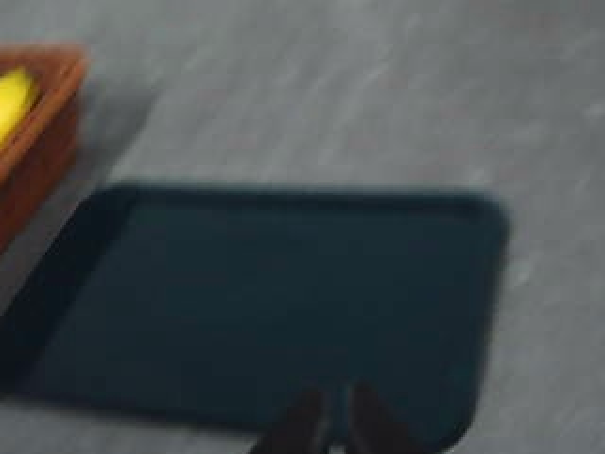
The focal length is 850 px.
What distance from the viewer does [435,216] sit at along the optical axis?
463mm

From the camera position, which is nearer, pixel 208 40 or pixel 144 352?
pixel 144 352

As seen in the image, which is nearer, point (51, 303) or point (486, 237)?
point (486, 237)

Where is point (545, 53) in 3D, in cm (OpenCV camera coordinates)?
(15.8, -11.3, 54.9)

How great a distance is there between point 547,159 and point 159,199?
0.236 m

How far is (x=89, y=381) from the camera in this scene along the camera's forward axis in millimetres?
441

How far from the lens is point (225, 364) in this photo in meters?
0.426

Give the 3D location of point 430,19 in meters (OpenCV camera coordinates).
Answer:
(0.093, -0.151, 0.614)

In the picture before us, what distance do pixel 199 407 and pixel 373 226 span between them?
13.8 cm

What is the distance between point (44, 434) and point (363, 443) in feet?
1.186

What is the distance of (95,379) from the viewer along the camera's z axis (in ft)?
1.448

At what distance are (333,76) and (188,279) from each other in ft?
0.640

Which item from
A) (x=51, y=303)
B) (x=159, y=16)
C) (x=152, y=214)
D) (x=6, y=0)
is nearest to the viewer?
(x=51, y=303)

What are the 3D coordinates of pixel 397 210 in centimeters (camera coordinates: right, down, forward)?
(5.3, -0.9, 47.4)

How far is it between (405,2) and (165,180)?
0.233 meters

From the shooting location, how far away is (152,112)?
0.616 meters

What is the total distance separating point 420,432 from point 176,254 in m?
0.191

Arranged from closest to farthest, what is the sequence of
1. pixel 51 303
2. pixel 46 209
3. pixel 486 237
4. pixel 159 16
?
pixel 486 237, pixel 51 303, pixel 46 209, pixel 159 16

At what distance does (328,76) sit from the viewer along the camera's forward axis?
59.3 cm

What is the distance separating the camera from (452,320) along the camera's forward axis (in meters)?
0.410

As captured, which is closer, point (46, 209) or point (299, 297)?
point (299, 297)

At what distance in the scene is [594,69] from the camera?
1.721ft

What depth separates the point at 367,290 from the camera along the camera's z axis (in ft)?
1.438
